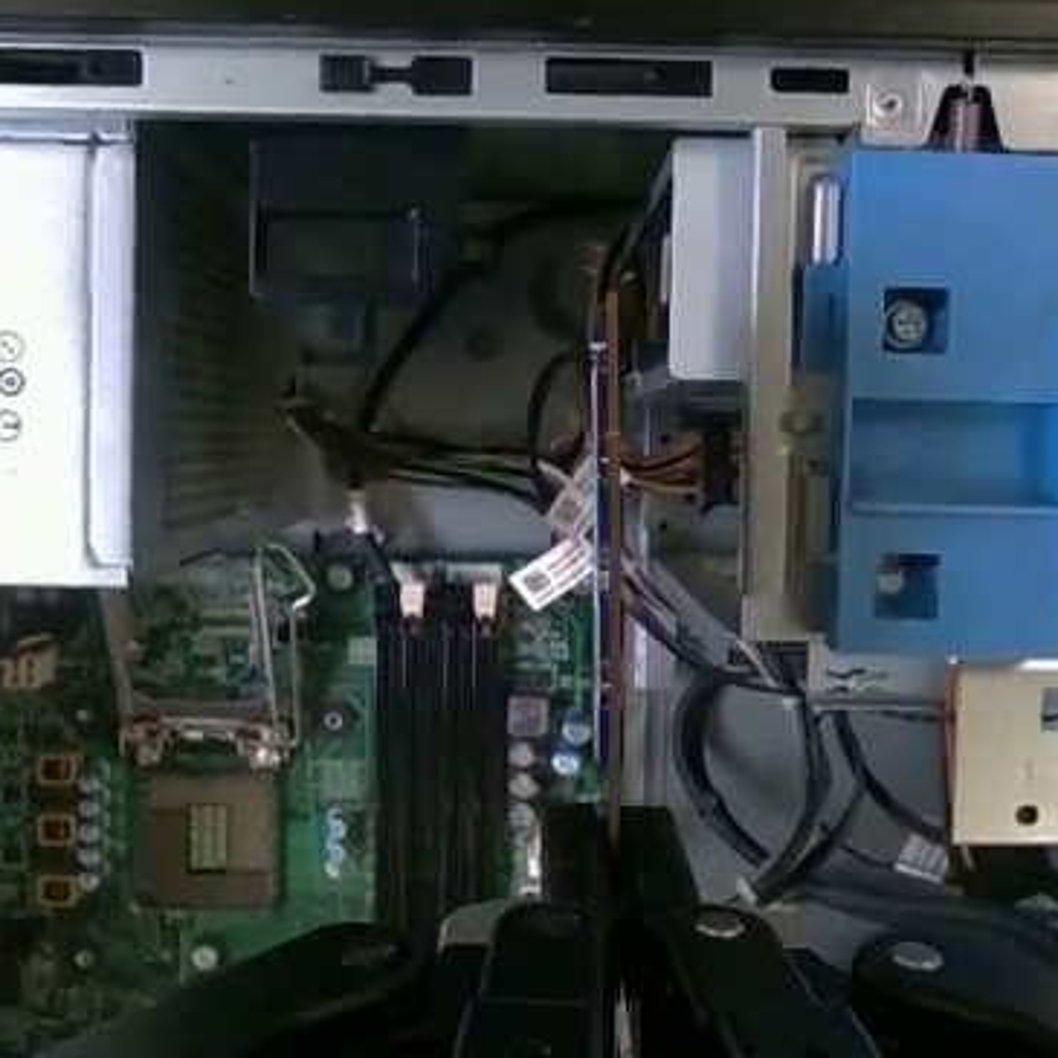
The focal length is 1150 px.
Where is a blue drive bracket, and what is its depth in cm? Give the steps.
Location: (943, 317)
Edges: (927, 657), (949, 153)
Size in the image = √((949 - 927)² + (657 - 153)²) = 504 px
Actual size ≈ 8.1 cm
Depth = focal length × actual size / size in the image = 1150 × 8.1 / 504 = 18.5 cm
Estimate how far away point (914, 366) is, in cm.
18.4
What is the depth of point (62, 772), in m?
0.335
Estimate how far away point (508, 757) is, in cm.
33.9
